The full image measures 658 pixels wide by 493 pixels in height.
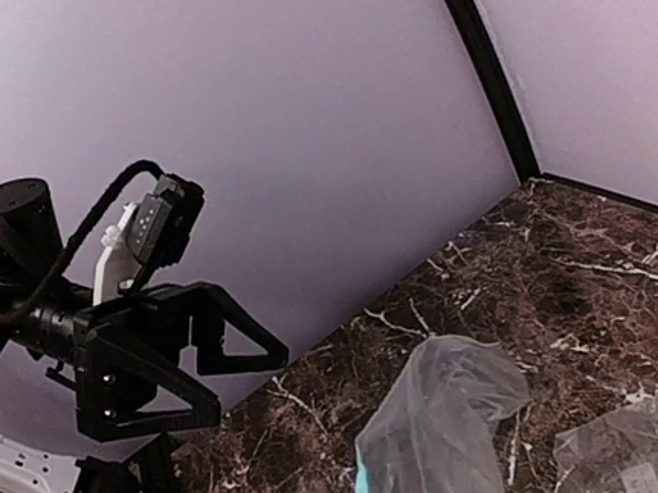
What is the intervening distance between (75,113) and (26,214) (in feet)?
1.09

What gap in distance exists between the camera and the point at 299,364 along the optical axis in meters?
0.71

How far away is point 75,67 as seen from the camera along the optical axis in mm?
555

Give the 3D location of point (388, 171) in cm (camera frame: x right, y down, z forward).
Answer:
(8.6, -10.9, 75.2)

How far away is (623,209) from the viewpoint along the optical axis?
2.024 feet

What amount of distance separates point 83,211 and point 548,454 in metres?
0.58

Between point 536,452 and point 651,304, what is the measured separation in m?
0.21

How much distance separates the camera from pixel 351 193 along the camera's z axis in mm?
740

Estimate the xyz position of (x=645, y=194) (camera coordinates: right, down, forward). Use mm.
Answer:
(426, -77, 618)

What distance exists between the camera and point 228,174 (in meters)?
0.67

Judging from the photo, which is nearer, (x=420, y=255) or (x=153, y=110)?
(x=153, y=110)

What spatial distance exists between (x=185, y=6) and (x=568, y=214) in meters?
0.57

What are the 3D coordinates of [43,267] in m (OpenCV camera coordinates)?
(-0.189, 0.011, 0.311)

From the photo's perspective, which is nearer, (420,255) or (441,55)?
(441,55)

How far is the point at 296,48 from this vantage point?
653mm

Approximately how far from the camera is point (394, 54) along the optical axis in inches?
27.86

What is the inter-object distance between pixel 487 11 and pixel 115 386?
2.281 ft

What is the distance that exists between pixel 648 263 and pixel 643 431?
0.738 ft

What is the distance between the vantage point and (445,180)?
0.79m

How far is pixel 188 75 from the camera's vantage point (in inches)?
24.08

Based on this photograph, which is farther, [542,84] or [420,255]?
[420,255]

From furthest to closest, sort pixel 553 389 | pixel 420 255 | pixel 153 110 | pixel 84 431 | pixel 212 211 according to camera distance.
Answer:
pixel 420 255
pixel 212 211
pixel 153 110
pixel 553 389
pixel 84 431

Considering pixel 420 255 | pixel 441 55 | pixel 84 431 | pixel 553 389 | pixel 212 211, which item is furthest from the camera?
pixel 420 255
